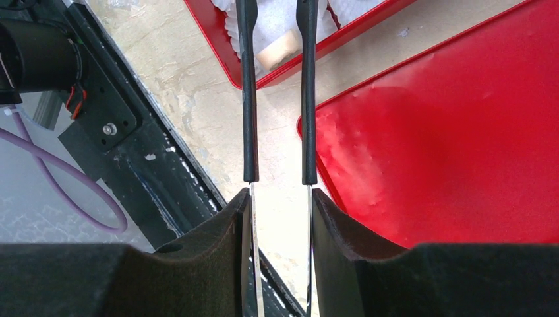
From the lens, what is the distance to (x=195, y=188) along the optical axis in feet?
1.025

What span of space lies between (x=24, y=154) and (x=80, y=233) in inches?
4.69

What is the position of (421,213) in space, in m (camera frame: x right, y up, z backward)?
(0.124, -0.045, -0.259)

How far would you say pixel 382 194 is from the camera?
26.2 cm

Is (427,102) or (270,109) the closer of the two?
(427,102)

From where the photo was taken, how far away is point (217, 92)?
27.3 centimetres

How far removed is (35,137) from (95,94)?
0.403 feet

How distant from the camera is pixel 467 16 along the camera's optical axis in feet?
0.668

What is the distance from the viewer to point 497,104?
215 millimetres

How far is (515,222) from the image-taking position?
23.9cm

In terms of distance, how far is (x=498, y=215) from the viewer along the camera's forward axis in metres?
0.242

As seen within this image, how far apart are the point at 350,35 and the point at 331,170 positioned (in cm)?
11.8

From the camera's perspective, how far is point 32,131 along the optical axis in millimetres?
343

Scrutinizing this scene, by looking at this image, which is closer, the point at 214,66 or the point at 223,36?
the point at 223,36

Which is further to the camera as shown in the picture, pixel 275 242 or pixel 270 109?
pixel 275 242

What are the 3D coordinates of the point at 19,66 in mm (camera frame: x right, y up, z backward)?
(-220, 80, -235)

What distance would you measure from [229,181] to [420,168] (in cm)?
18.5

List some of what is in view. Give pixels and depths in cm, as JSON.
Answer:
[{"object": "paper cup", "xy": [273, 22], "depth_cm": 23.3}, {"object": "tweezers", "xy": [249, 105], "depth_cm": 12.9}]
